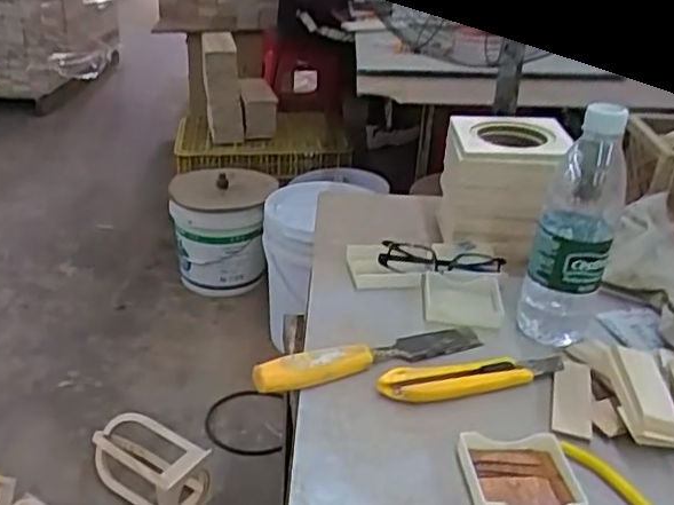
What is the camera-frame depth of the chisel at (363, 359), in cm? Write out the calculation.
Opposite edges: (252, 380), (477, 338)
Real size parallel to the image plane ≈ 21.3 cm
Apparent size = √((477 − 252)² + (380 − 338)²) = 229 px
Focal length ≈ 710 px
Distance = focal length × real size / apparent size = 710 × 21.3 / 229 = 66.0 cm
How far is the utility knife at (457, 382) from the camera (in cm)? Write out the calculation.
Opposite edges: (375, 385), (560, 369)
Real size parallel to the image plane ≈ 16.6 cm
Apparent size = √((560 − 375)² + (385 − 369)²) = 186 px
Distance = focal length × real size / apparent size = 710 × 16.6 / 186 = 63.4 cm
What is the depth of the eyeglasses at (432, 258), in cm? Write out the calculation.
Opposite edges: (377, 256), (506, 260)
Real size parallel to the image plane ≈ 14.4 cm
Apparent size = √((506 − 377)² + (260 − 256)²) = 129 px
Distance = focal length × real size / apparent size = 710 × 14.4 / 129 = 79.3 cm
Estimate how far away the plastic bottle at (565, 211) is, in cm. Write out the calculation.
Opposite edges: (612, 104), (543, 345)
Real size parallel to the image plane ≈ 23.3 cm
Apparent size = √((612 − 543)² + (345 − 104)²) = 251 px
Distance = focal length × real size / apparent size = 710 × 23.3 / 251 = 65.9 cm
